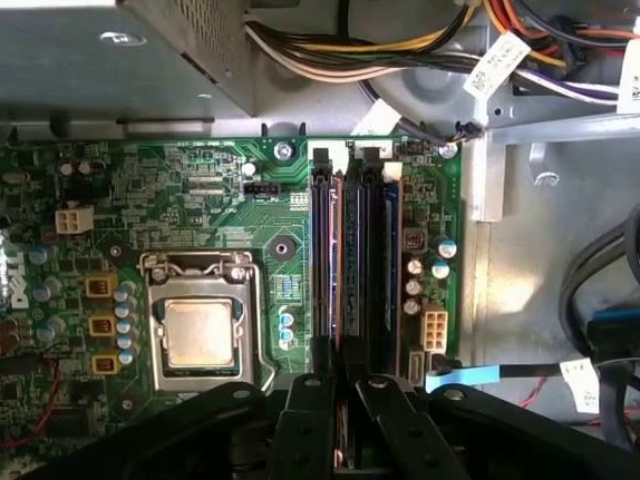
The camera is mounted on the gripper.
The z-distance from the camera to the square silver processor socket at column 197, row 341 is 19.9 cm.
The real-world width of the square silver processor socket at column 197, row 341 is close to 3.1 cm.
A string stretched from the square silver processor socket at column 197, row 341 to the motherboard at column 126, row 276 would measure 4.4 cm.
